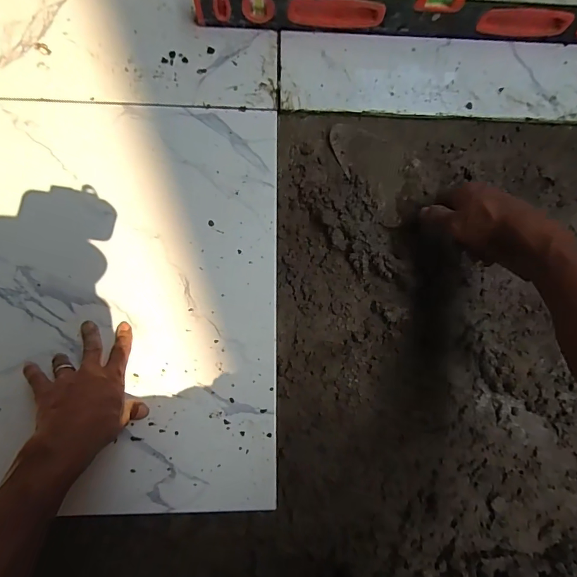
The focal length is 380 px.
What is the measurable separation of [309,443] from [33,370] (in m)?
0.311

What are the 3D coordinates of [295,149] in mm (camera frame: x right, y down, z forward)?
(10, -178, 518)

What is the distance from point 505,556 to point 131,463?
45.7 cm

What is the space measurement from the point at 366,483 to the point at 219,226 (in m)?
0.362

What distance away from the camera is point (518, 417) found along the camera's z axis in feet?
1.512

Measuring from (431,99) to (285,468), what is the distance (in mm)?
511

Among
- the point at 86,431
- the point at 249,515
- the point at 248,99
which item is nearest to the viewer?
the point at 86,431

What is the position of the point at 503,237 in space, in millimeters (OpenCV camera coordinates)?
(207, -47, 368)

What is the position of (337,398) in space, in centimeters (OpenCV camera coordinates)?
(6.1, 13.7, 45.8)

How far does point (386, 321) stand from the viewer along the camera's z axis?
0.475 m

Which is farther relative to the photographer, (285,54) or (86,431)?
(285,54)

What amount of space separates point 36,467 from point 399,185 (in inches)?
19.07

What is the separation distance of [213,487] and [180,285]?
0.791 feet

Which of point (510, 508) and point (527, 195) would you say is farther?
point (527, 195)

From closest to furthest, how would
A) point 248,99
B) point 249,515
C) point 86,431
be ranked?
point 86,431
point 249,515
point 248,99

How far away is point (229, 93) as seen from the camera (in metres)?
0.520

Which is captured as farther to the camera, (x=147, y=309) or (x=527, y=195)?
(x=527, y=195)

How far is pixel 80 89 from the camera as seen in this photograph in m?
0.506

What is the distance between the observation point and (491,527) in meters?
0.432

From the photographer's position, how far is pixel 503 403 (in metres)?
0.464

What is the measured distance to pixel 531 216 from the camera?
1.175 ft

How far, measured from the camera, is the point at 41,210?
475 millimetres

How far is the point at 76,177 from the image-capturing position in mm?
486
